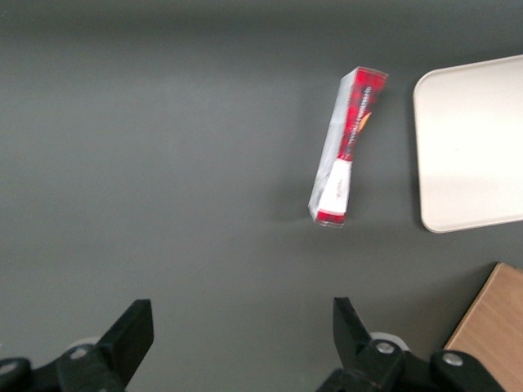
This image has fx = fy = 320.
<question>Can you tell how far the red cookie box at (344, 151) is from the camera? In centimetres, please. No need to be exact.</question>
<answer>~41 cm.</answer>
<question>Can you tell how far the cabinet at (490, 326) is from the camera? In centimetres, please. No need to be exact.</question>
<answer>~52 cm.</answer>
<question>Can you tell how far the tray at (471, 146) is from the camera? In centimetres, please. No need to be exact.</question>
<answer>~51 cm.</answer>
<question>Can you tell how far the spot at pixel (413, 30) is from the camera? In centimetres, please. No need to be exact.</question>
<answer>~48 cm.</answer>
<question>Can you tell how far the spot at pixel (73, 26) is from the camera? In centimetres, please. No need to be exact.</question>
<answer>~49 cm.</answer>
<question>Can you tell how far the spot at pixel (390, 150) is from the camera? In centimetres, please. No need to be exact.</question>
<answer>~52 cm.</answer>
